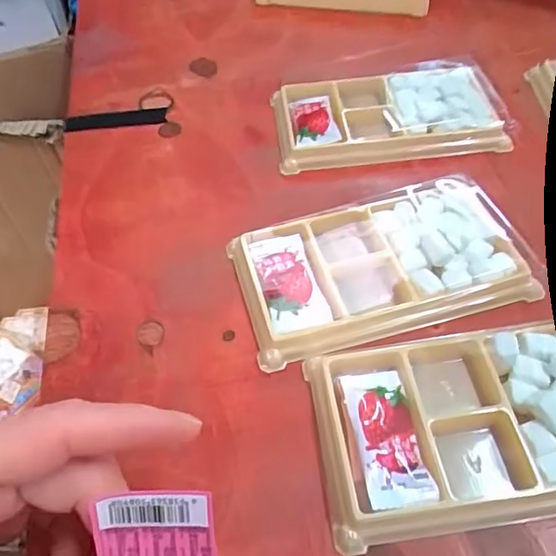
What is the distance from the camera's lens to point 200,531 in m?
0.169

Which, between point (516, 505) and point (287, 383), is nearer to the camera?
point (516, 505)

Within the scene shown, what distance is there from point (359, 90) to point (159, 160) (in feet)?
0.471

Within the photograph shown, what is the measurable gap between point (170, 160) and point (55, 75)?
954 mm

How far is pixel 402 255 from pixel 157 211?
0.139 meters

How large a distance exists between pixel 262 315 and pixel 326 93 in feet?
0.607

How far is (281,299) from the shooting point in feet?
0.837

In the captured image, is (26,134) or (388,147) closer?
(388,147)

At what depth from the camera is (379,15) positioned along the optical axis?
1.448 ft

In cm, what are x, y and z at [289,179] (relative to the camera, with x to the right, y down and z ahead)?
(0.7, -5.8, 32.6)

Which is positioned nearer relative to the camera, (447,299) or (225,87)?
(447,299)

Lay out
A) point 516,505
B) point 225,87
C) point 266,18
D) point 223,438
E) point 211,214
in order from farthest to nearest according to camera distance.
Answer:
point 266,18, point 225,87, point 211,214, point 223,438, point 516,505

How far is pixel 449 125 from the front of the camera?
1.077 feet

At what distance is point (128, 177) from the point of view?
1.106 ft

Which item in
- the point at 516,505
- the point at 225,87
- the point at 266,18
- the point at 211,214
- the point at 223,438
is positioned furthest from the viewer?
the point at 266,18

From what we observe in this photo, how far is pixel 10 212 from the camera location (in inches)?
21.31

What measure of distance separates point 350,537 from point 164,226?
0.186 meters

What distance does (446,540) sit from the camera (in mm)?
199

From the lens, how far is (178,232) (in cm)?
30.1

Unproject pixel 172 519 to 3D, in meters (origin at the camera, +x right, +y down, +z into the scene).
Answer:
(-0.032, 0.074, 0.168)

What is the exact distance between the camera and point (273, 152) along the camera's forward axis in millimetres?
342

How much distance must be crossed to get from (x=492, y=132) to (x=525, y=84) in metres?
0.074

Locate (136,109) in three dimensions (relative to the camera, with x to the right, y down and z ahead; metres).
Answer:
(-0.098, -0.117, 0.381)
